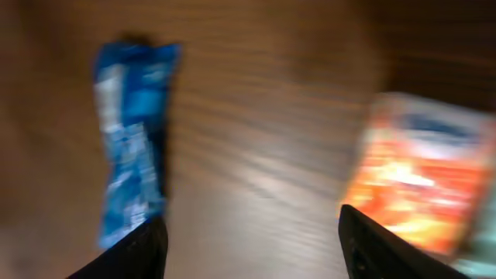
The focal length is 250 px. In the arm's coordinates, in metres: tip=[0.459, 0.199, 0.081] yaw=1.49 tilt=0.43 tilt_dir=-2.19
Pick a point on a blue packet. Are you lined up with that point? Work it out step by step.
Blue packet: at (135, 69)
Going straight down, the gripper lands at: (292, 163)
Error right in the image: about -0.108 m
Error up in the image: about 0.065 m
Image right, in the arm's axes = (cos(yaw), sin(yaw)) = (cos(1.49), sin(1.49)) = (0.081, 0.997)
Image up, in the arm's axes = (-sin(yaw), cos(yaw)) = (-0.997, 0.081)
Move = error right * image right + error up * image up = -0.108 * (0.081, 0.997) + 0.065 * (-0.997, 0.081) = (-0.074, -0.102) m
New position = tip + move = (0.459, 0.199) + (-0.074, -0.102) = (0.385, 0.097) m
Distance to move = sqrt((-0.074)^2 + (-0.102)^2) = 0.126 m
Lined up (within 0.02 m)? 0.126 >= 0.02, so no
